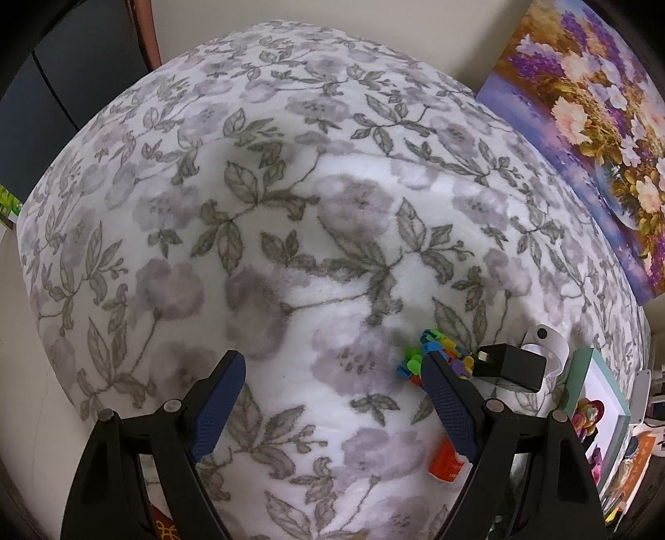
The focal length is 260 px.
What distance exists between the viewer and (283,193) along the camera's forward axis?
19.8 centimetres

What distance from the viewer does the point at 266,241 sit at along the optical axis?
186 mm

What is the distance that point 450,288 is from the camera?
193 millimetres

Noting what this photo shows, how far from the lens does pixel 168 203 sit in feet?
0.610

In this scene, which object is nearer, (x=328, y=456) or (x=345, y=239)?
(x=328, y=456)

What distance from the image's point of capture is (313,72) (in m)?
0.258

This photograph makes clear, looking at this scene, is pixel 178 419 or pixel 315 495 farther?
pixel 315 495

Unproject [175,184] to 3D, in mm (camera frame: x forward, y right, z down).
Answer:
(191, -144, -93)

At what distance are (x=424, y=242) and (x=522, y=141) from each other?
12.37 inches

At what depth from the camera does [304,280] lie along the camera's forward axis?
7.14 inches

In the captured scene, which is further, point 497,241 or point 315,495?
point 497,241

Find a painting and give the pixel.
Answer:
(603, 104)

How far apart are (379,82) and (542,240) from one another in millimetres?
292

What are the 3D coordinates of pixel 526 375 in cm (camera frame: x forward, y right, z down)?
(14.1, 14.5, 6.7)

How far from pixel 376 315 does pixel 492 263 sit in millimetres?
128

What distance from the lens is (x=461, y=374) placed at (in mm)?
141

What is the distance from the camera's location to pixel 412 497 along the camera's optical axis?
0.145 m

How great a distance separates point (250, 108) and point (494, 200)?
283 mm
